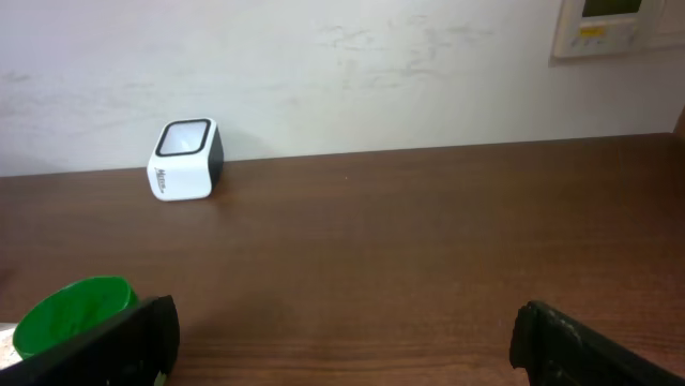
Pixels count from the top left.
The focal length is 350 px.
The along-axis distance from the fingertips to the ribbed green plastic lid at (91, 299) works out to 11.8 cm.
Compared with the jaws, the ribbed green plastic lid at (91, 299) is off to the left.
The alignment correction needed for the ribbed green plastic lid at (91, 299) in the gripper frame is 17.8 cm left and 10.1 cm down.
